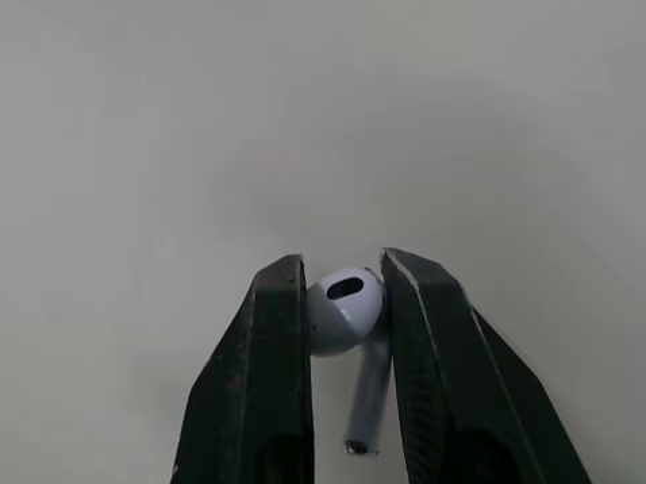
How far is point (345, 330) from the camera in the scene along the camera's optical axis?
88 mm

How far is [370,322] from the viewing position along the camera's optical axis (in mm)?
89

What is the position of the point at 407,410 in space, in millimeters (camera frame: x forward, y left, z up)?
(79, -12, -25)

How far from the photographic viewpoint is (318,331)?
0.087 meters

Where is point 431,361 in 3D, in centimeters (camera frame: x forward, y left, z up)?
(6.8, -1.4, -1.5)

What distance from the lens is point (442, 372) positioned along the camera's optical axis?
6.5 cm

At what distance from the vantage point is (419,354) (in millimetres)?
74

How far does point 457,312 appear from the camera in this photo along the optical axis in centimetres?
7.3

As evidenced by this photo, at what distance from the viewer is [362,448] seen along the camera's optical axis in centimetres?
9.3

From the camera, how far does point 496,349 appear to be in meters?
0.070

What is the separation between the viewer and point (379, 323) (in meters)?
0.092

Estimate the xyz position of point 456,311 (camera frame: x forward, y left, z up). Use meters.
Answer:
(0.074, -0.018, -0.010)
